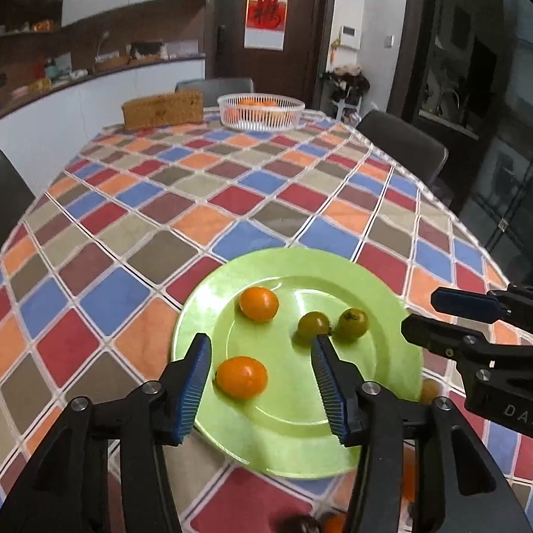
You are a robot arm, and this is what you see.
Depth reading at the larger round orange fruit located at x=241, y=377? In m, please. Tell me briefly.
Answer:
It's 0.172 meters away.
Please report the distance between the lens and the brown woven box located at x=163, y=110. In m, please. Tell me briefly.
Answer:
Around 0.615 meters.
ok so the smaller orange fruit located at x=259, y=303 and the round lime-green plate located at x=352, y=458, which one is further away from the camera in this shot
Tell me briefly.
Answer:
I think the smaller orange fruit.
What's the minimum gripper opening that fits around the smaller orange fruit located at x=259, y=303? In m, please. Tell me briefly.
Answer:
I'd put it at 0.035 meters.
